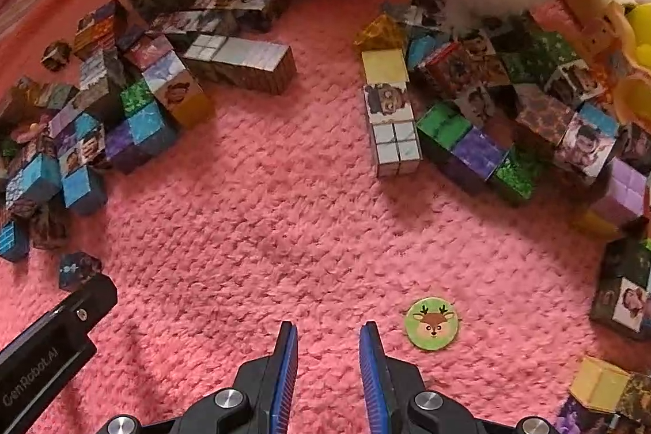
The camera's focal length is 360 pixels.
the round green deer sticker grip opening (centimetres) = 2.4
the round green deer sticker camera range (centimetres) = 15.0
